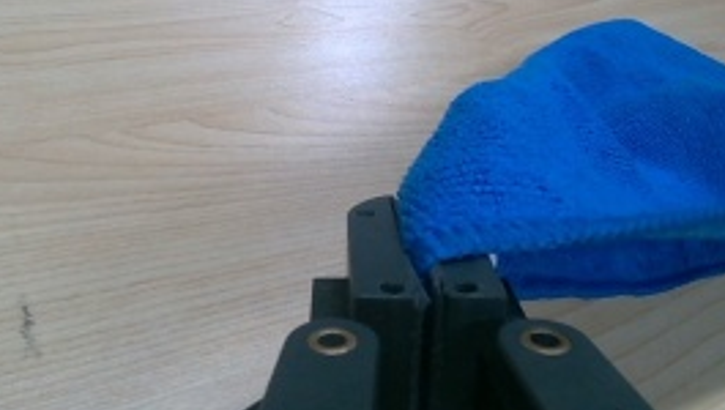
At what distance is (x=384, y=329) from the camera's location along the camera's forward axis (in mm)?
79

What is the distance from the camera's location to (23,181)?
0.18 metres

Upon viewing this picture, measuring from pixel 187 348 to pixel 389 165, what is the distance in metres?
0.10

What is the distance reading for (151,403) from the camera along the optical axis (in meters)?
0.15

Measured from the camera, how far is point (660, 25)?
0.35 m

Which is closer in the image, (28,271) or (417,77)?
(28,271)

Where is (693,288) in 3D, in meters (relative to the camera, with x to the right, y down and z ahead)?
(0.121, 0.031, 0.221)

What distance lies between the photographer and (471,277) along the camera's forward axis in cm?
8.6

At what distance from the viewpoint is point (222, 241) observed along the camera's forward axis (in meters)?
0.18

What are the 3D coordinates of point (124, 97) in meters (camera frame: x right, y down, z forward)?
(-0.085, -0.039, 0.209)

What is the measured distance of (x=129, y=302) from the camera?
16.1 centimetres

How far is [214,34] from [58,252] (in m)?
0.12

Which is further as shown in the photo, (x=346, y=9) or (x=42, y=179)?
(x=346, y=9)

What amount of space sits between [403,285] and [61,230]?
0.419 feet

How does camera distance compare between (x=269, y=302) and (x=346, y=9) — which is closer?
(x=269, y=302)

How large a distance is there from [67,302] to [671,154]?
0.17m

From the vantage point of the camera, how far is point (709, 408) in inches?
7.42
